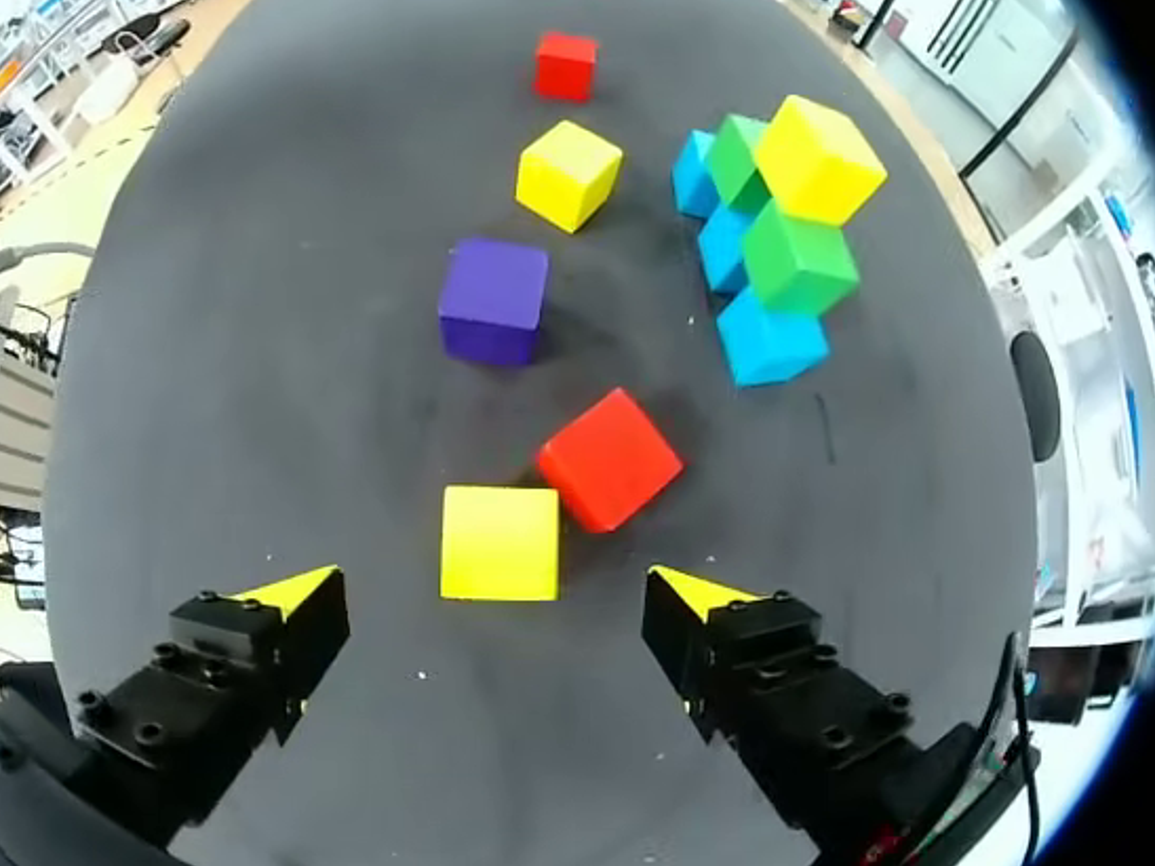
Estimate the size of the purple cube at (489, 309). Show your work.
Physical span ≈ 4.0 cm
Edge pixels: (481, 360), (500, 241)
Span in pixels = √((500 - 481)² + (360 - 241)²) = 121 px
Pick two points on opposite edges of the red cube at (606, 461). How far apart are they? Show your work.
Physical span ≈ 3.0 cm
Edge pixels: (574, 419), (641, 506)
Span in pixels = √((641 - 574)² + (506 - 419)²) = 110 px
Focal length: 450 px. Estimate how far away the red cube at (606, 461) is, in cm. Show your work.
Distance = focal length × physical span / span in pixels = 450 × 3.0 / 110 = 12.3 cm
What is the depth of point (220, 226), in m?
0.170
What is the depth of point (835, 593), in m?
0.137
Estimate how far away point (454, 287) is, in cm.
13.0
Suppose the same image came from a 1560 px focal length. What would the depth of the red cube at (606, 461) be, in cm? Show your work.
Distance = focal length × physical span / span in pixels = 1560 × 3.0 / 110 = 42.5 cm
